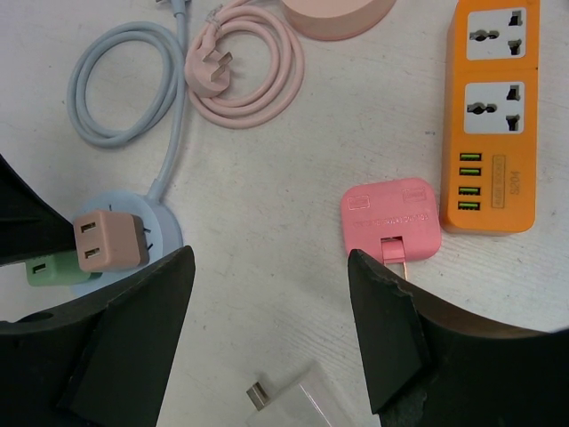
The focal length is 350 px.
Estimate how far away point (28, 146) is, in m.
0.36
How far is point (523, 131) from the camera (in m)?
0.21
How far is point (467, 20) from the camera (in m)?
0.23
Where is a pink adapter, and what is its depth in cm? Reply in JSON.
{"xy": [389, 218], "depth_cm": 24.0}
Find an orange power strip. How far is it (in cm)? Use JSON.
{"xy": [489, 184], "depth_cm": 21.4}
